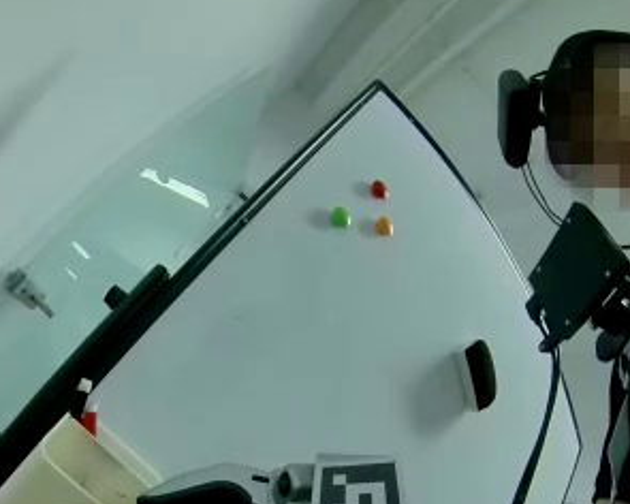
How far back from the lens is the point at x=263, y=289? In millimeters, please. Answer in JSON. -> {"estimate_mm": 370}
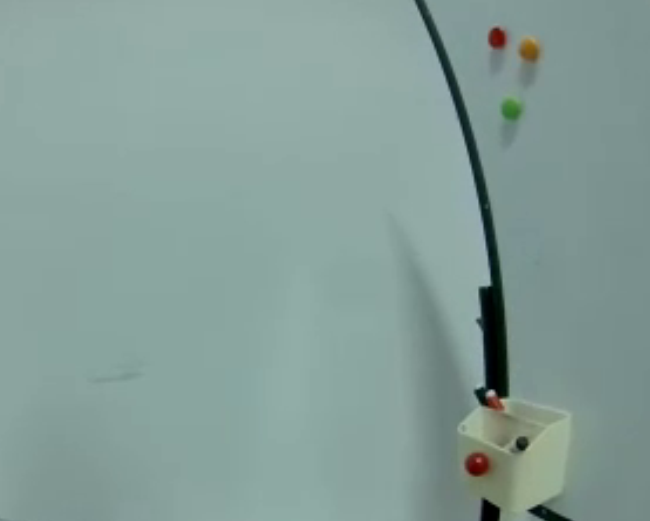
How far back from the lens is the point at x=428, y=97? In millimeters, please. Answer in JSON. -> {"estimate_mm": 1144}
